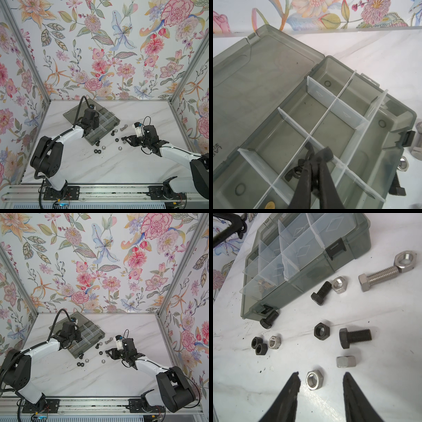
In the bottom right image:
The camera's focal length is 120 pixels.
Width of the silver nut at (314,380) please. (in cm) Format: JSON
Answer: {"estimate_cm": 2.8}
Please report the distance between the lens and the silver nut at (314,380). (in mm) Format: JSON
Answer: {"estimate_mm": 182}
